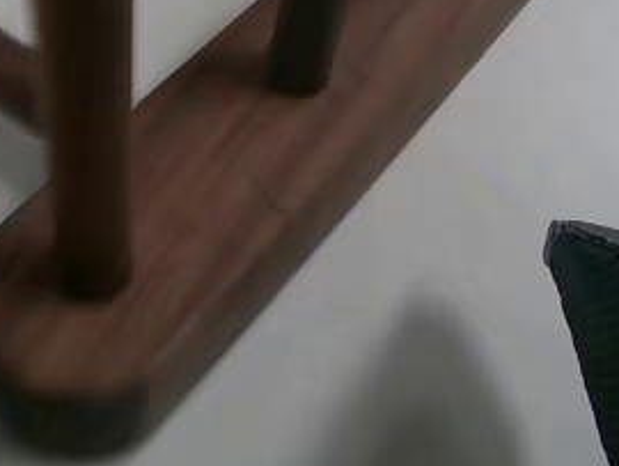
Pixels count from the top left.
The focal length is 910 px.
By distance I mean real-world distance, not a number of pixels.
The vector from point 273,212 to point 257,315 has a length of sixteen millimetres.
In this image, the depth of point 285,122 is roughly one hundred twelve millimetres.
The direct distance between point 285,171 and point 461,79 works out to forty-nine millimetres.
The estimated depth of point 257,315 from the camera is one hundred fifteen millimetres.
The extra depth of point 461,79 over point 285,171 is thirty-eight millimetres.
